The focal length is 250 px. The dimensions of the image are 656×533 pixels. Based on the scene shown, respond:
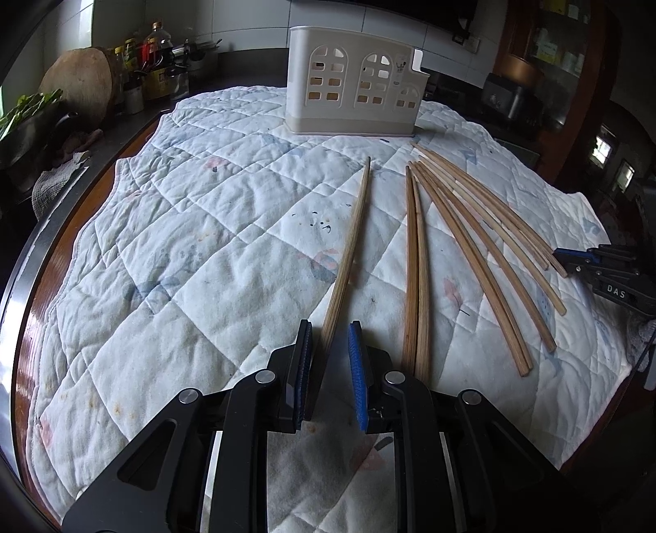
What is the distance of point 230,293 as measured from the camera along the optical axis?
13.5cm

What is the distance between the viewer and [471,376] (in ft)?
0.38

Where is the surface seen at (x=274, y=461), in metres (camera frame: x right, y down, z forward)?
(-0.024, 0.084, 0.082)

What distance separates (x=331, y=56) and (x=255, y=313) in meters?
0.28

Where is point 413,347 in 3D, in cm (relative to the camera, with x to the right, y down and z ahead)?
(4.4, 4.3, 12.3)

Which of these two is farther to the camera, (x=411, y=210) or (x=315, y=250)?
(x=411, y=210)

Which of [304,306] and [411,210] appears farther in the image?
[411,210]

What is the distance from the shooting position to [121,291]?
0.404 feet

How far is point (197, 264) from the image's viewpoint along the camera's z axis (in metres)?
0.14

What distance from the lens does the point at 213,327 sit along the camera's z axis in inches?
4.77

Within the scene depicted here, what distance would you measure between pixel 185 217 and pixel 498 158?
0.50 m

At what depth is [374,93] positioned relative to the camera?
264mm

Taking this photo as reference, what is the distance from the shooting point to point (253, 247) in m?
0.16

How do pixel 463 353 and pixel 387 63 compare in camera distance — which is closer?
pixel 463 353

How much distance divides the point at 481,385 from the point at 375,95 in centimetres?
32.5

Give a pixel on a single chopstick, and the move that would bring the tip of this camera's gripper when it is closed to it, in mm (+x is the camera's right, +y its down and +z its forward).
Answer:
(348, 246), offset (11, -47, 33)

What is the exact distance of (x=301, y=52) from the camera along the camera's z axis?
0.20 meters

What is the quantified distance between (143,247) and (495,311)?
0.834ft
